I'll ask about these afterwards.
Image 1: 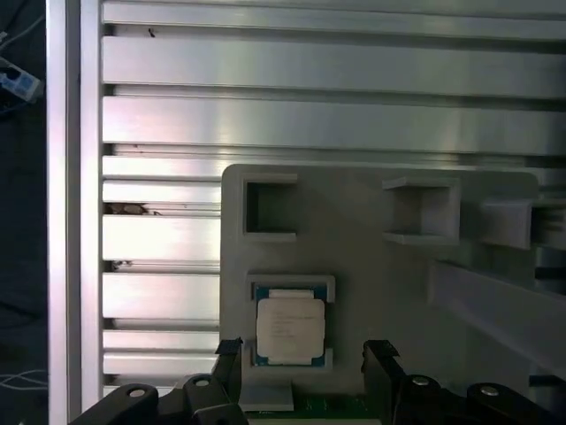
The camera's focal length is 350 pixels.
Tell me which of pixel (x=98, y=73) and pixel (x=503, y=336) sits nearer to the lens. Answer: The closer one is pixel (x=503, y=336).
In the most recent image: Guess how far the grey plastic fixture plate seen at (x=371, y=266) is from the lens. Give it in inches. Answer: Around 9 in.
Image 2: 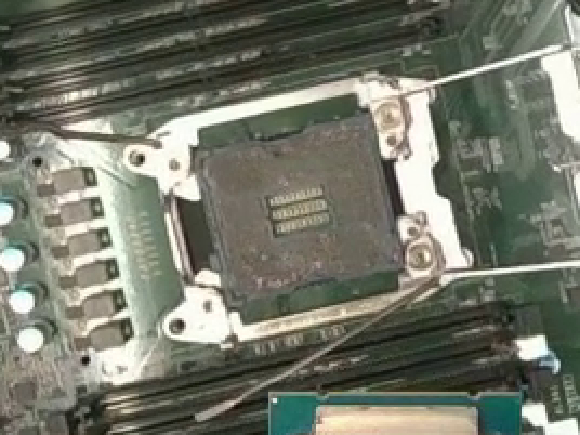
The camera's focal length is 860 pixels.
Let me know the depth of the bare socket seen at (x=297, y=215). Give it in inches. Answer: Close to 11 in.
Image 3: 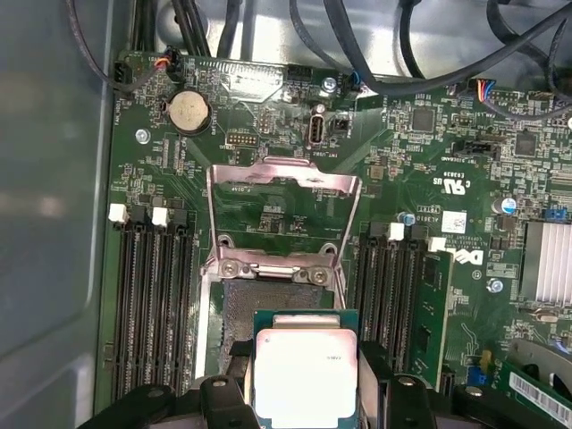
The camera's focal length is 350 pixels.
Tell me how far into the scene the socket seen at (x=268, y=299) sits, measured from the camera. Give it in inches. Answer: Close to 7 in.
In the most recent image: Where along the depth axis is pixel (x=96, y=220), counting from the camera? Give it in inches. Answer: The camera is 7 in from pixel (x=96, y=220).
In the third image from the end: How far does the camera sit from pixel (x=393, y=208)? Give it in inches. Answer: Estimated at 9 in.
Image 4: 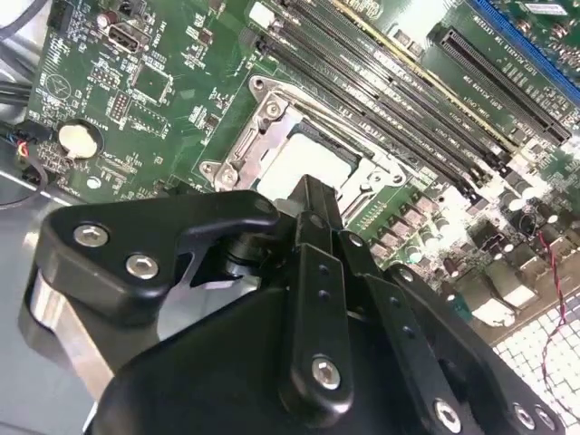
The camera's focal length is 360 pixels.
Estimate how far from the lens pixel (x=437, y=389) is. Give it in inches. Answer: Looks like 3 in.
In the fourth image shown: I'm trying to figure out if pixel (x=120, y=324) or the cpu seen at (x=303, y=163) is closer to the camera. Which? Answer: Pixel (x=120, y=324), by the look of it.
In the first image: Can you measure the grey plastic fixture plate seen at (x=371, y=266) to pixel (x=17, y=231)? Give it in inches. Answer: Best guess: 46 in.
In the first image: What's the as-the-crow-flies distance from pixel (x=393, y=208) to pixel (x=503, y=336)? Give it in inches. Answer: About 4 in.
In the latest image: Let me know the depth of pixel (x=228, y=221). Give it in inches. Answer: 4 in, roughly.
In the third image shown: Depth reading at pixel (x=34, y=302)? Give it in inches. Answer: Looks like 5 in.
